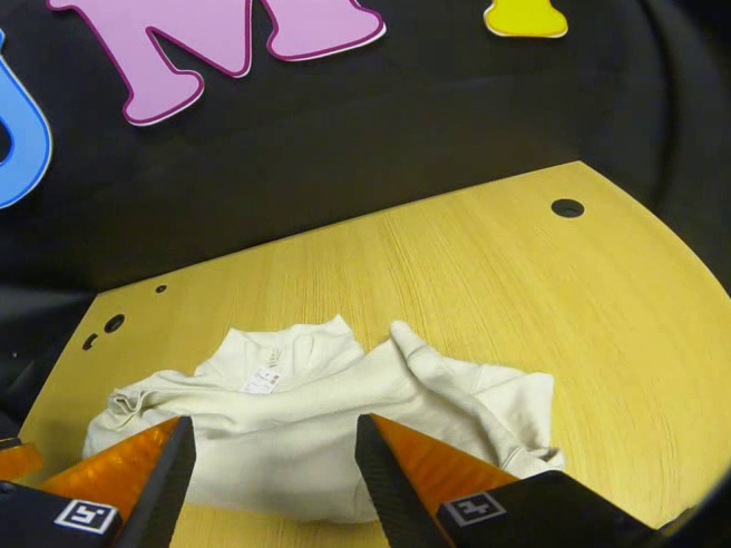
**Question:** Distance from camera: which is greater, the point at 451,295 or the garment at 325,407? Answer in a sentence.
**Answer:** My answer is the point at 451,295.

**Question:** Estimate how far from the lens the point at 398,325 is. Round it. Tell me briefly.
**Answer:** Roughly 16 inches.

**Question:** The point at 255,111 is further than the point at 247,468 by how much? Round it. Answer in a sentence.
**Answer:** That's about 5 inches.

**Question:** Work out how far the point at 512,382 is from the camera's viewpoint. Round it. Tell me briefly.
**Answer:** 12 inches from the camera.

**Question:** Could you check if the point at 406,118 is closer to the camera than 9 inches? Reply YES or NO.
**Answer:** NO

